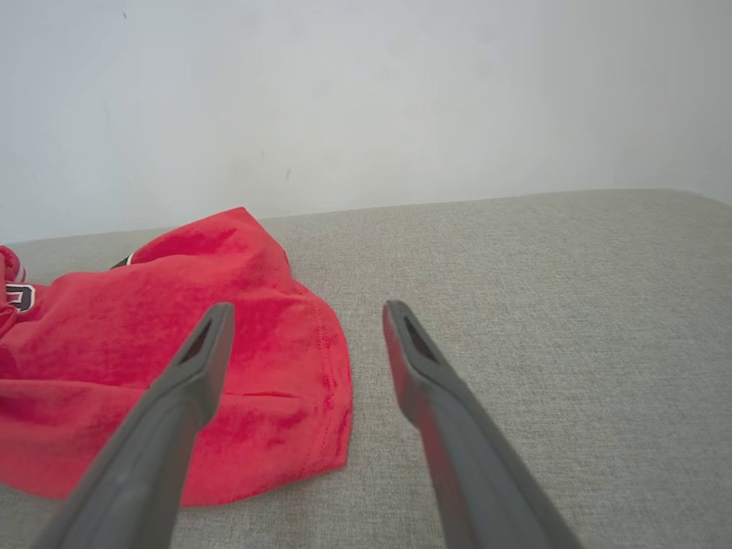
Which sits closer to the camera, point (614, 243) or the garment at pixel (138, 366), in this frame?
the garment at pixel (138, 366)
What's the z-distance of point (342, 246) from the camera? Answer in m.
~0.347 m
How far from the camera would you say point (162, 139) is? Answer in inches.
~23.0 in
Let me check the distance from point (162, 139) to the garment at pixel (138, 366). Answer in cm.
~52.3 cm
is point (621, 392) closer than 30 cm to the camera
yes
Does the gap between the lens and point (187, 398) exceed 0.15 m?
no
